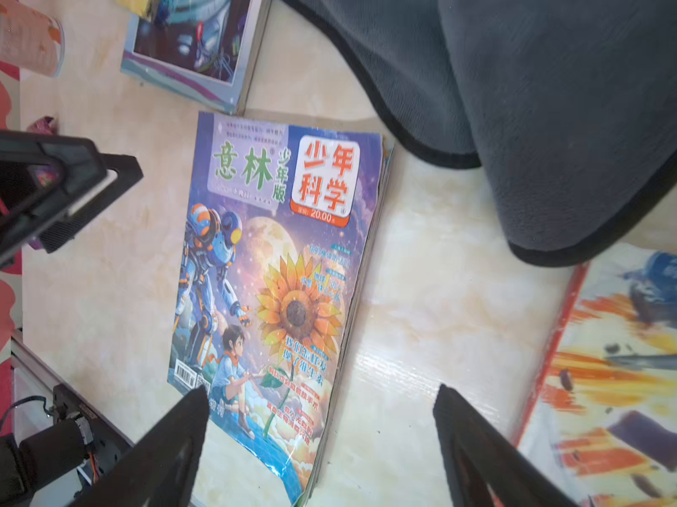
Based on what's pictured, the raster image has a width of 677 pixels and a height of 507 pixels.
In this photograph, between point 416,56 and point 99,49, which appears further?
point 99,49

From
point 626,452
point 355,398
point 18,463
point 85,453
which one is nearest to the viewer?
point 626,452

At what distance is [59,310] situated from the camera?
0.410m

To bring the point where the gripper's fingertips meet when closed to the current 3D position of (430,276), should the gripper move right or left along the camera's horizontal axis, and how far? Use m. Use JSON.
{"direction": "right", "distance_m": 0.065}

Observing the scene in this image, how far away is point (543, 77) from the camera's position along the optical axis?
5.43 inches

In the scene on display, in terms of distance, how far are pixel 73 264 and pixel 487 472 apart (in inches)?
20.60

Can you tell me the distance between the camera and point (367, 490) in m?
0.214

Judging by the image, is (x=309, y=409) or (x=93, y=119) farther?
(x=93, y=119)

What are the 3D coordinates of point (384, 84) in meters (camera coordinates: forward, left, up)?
(0.188, -0.029, 0.104)

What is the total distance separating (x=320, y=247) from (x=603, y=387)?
0.167 m

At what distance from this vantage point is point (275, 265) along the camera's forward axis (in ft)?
0.736

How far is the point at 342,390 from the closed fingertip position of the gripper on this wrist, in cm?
13.0

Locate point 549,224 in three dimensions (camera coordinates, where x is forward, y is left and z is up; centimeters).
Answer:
(14.5, -10.1, 1.3)

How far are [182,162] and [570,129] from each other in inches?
11.82

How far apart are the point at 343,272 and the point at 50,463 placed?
0.458 meters

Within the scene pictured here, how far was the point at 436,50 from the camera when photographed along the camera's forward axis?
6.57 inches

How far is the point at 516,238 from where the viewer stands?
0.500ft

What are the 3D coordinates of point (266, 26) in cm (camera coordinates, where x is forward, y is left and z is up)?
(22.4, 5.9, 17.2)

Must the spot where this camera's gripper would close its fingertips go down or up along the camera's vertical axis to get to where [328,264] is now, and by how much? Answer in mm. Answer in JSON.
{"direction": "up", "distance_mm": 42}

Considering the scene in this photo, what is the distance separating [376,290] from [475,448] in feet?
0.418

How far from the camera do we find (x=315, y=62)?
210 millimetres

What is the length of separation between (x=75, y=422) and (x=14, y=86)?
0.540m

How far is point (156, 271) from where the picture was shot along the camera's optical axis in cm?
30.4

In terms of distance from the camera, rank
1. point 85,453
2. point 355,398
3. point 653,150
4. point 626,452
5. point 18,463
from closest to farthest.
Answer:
point 653,150 < point 626,452 < point 355,398 < point 18,463 < point 85,453

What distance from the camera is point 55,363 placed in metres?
0.426

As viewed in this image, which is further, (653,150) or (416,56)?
(416,56)

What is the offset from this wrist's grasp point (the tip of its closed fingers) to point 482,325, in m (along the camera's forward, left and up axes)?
(0.081, -0.092, 0.010)
